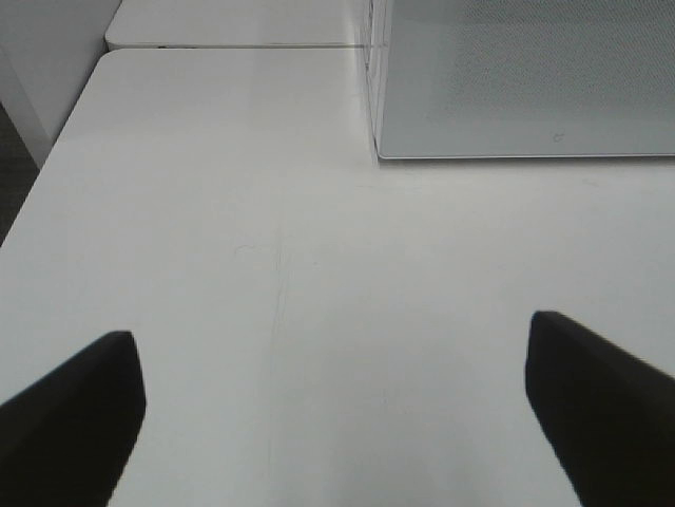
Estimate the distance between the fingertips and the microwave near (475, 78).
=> 16 in
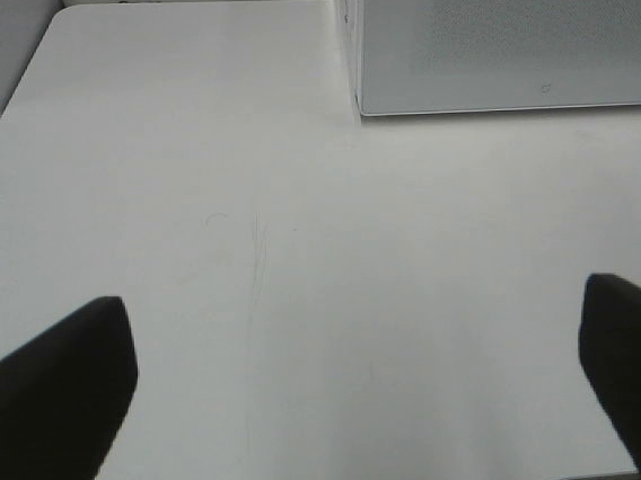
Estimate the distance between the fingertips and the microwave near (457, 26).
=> 16 in
